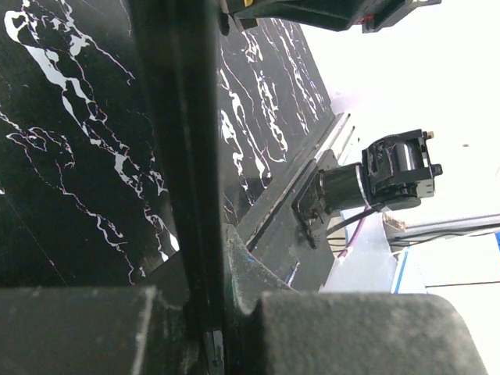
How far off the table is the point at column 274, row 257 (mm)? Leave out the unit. 0
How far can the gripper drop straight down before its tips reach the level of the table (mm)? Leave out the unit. 94
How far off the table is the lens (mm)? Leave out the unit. 189
